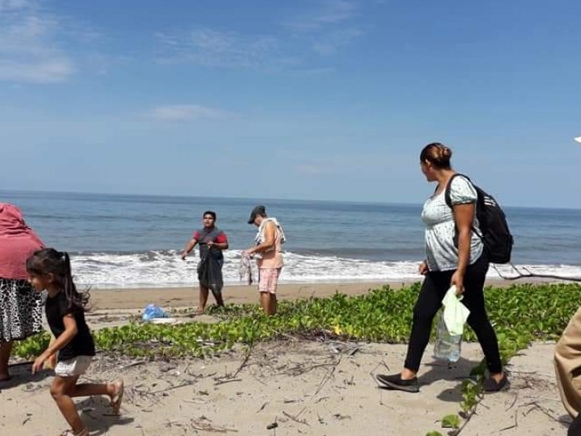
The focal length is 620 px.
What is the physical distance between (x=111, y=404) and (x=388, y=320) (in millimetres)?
3480

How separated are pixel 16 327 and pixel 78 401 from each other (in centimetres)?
89

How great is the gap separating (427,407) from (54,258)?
9.09ft

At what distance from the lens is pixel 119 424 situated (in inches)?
166

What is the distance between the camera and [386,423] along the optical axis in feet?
13.6

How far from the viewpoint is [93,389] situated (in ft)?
13.6

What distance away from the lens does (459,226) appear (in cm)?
423

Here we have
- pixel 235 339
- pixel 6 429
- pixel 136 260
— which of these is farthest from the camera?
pixel 136 260

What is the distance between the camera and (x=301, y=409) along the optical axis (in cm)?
435

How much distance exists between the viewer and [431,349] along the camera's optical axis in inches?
227

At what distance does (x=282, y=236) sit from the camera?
9.01 metres

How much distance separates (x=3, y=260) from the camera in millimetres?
4975

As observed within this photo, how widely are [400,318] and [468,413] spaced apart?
9.86ft

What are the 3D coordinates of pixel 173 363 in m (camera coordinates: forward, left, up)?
(5.24, 0.99, -1.24)

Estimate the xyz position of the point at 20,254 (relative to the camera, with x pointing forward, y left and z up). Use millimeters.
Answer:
(5041, 2207, -302)

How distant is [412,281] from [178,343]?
14.7 metres

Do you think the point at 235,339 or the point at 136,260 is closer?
the point at 235,339

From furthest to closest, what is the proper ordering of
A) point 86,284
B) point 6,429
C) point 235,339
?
1. point 86,284
2. point 235,339
3. point 6,429

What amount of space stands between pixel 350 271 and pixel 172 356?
52.6 feet

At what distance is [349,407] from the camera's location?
4.38 m

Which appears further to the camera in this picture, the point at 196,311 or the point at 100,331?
the point at 196,311

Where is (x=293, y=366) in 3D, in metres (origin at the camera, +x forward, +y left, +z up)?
(5.11, -0.02, -1.23)
